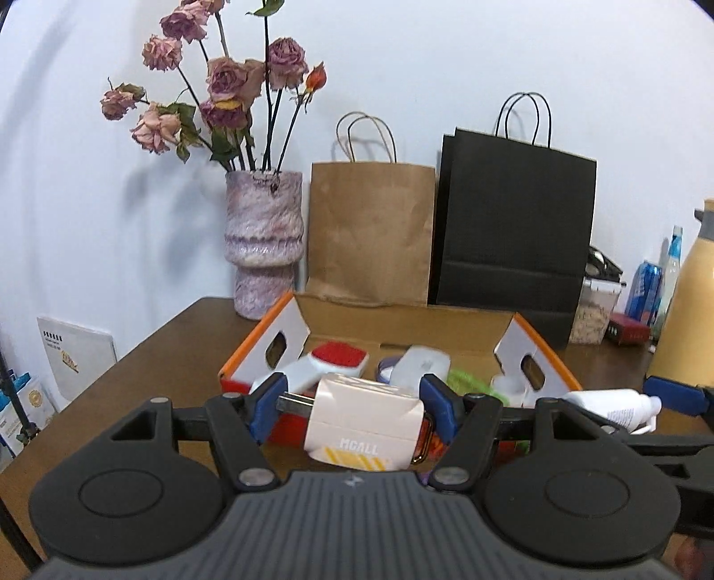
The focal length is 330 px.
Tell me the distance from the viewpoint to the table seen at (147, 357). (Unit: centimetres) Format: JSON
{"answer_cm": 38.8}

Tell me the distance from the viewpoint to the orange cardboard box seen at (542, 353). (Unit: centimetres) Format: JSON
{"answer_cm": 34.3}

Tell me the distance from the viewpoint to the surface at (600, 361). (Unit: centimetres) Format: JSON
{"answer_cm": 45.0}

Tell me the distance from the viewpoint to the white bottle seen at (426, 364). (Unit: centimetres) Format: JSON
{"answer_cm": 27.6}

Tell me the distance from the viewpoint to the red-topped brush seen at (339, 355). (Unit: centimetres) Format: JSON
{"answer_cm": 33.3}

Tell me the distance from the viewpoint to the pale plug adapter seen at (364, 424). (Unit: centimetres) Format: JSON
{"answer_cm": 11.6}

